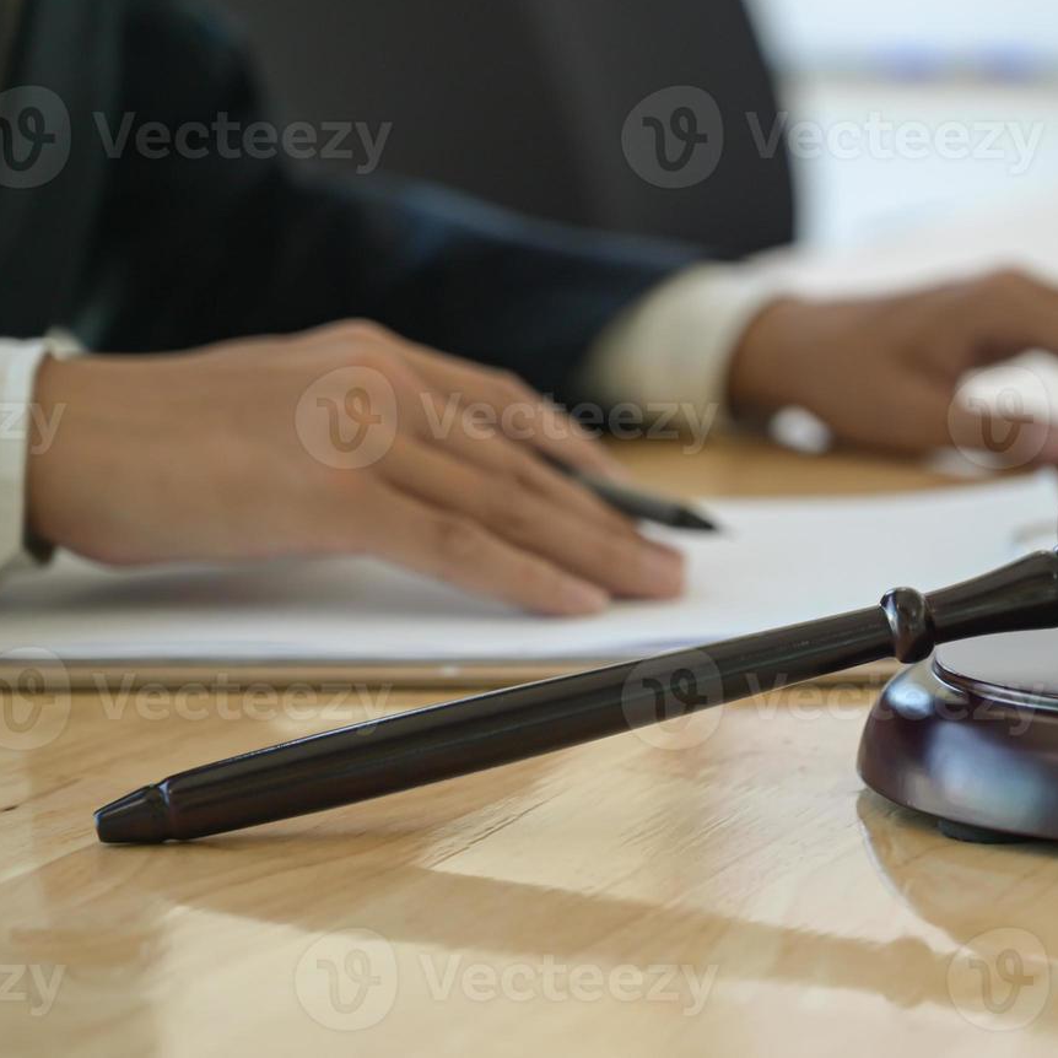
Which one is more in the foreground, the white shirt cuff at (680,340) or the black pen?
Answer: black pen
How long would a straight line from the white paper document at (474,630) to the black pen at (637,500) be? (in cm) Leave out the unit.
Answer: 6.8
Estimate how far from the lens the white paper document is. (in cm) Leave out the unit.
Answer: 60.0
